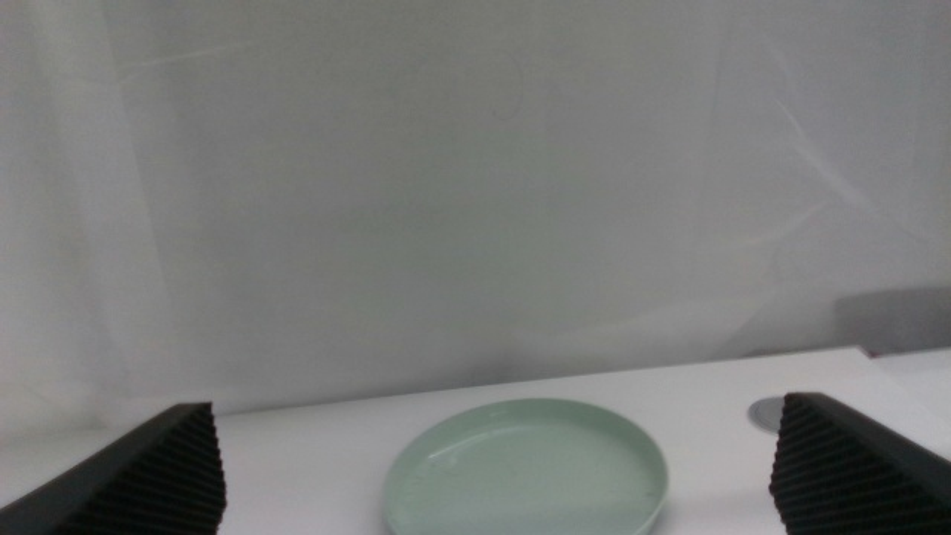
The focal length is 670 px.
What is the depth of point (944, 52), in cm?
57.9
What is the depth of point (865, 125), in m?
0.593
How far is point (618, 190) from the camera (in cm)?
58.7
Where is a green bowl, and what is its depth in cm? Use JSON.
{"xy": [529, 474], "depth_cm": 46.5}
